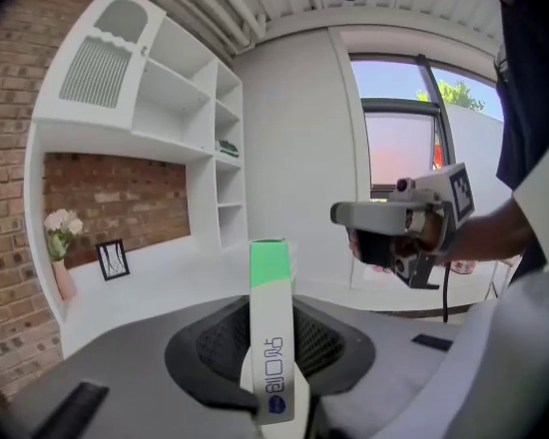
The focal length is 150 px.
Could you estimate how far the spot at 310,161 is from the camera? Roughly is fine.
Approximately 1113 millimeters.

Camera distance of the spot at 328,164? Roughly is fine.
Approximately 1076 millimeters.

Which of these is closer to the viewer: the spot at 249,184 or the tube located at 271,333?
The tube located at 271,333.

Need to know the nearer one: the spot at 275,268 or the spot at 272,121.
The spot at 275,268.

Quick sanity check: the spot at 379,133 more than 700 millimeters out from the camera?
Yes.

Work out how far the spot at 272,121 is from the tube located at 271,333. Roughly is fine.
Approximately 1424 millimeters.

